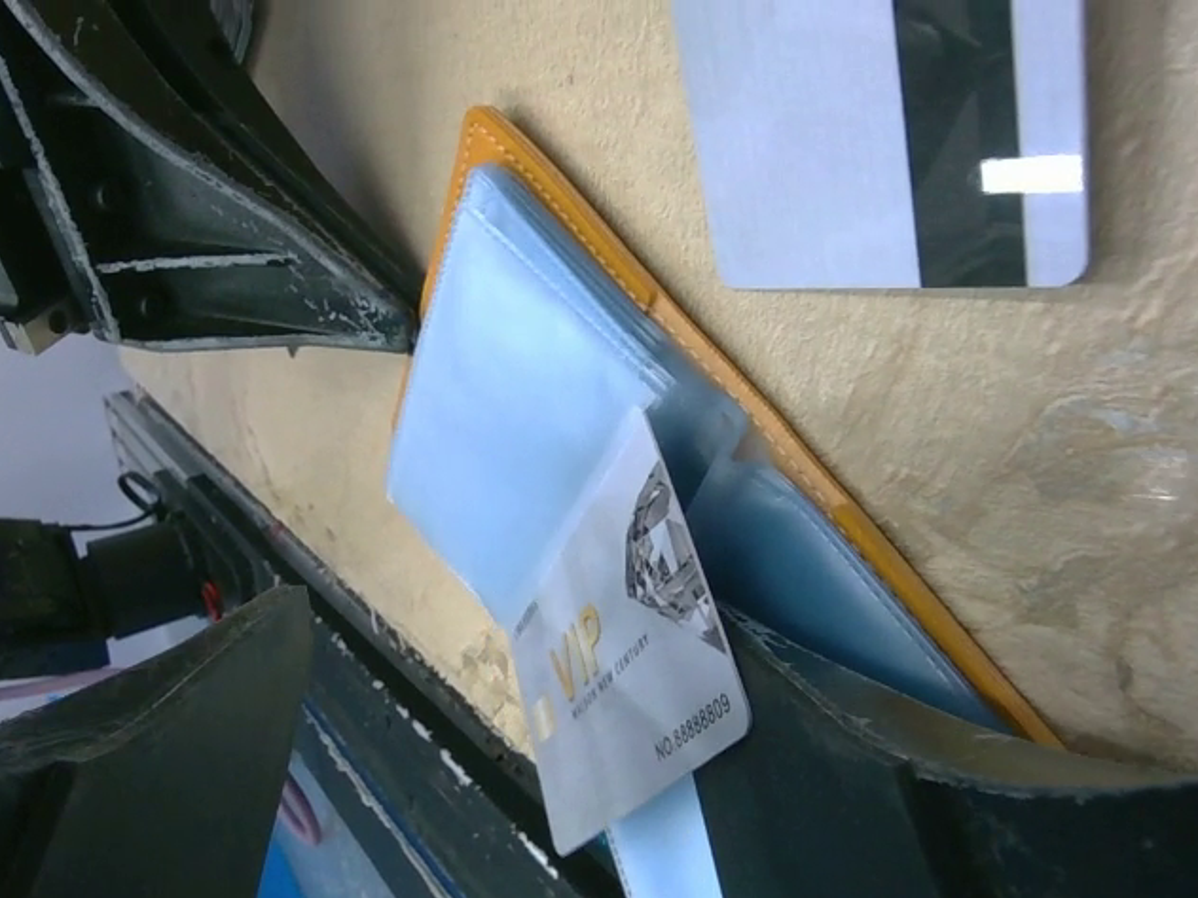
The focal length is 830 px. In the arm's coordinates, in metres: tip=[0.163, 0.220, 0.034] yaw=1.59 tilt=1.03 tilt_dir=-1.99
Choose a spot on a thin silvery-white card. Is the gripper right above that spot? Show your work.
Thin silvery-white card: at (634, 701)
Spot straight below the gripper: (574, 577)
Offset right in the picture ≈ 0.028 m
Offset up in the picture ≈ -0.007 m
Picture right, in the arm's axes = (cos(yaw), sin(yaw)) = (cos(1.59), sin(1.59)) = (-0.019, 1.000)
Picture up, in the arm's axes = (-sin(yaw), cos(yaw)) = (-1.000, -0.019)
Move = offset right × picture right + offset up × picture up = 0.028 × (-0.019, 1.000) + (-0.007) × (-1.000, -0.019) = (0.006, 0.028) m
Target = tip + move = (0.163, 0.220) + (0.006, 0.028) = (0.169, 0.248) m
Distance to move = √(0.006² + 0.028²) = 0.029 m
Lined up (within 0.02 m)? 0.029 ≥ 0.02, so no
